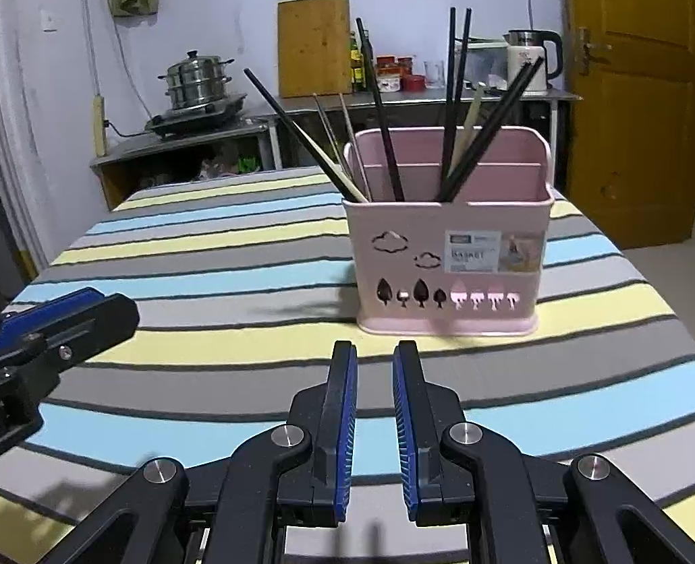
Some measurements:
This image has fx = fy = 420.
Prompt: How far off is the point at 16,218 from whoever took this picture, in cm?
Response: 114.2 centimetres

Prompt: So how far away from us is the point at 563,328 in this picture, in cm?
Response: 29.6 centimetres

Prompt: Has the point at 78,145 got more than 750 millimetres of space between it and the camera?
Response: yes

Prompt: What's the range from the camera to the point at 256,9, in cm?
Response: 147.4 centimetres

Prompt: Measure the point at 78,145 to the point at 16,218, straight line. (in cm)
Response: 36.3 centimetres

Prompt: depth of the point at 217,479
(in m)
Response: 0.073 metres

